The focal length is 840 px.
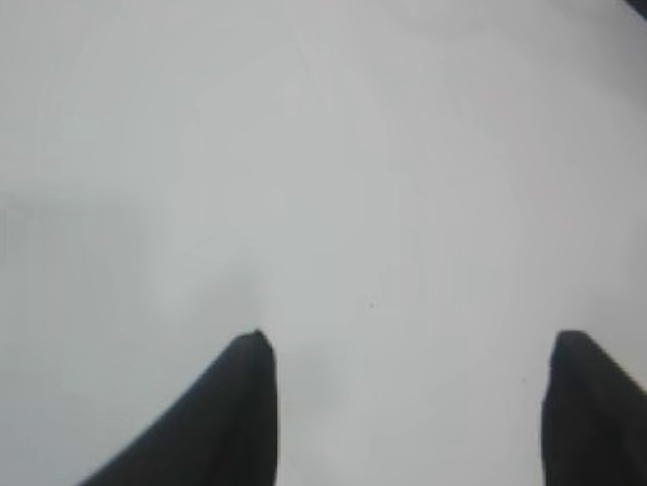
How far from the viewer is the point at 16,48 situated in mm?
486

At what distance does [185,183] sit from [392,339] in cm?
13.4

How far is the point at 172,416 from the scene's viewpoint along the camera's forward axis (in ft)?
0.317

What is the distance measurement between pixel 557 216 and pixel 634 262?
0.042m

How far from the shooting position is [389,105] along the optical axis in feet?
1.483

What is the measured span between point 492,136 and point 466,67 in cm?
5.2

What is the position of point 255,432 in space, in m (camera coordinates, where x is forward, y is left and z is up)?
(0.107, 0.008, -0.023)

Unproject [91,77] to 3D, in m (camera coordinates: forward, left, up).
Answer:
(0.472, 0.127, 0.091)

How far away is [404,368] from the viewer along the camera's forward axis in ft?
1.214

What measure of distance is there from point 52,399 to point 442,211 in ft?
0.634

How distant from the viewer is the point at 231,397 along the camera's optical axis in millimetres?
99

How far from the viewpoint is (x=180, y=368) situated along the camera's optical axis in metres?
0.376

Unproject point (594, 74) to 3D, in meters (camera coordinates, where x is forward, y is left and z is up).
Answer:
(0.458, -0.152, 0.094)

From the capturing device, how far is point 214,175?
432 millimetres

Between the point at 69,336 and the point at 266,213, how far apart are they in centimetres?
10.4

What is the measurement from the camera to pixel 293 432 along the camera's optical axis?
0.358m

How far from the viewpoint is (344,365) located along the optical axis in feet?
1.222

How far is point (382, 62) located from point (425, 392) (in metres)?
0.198
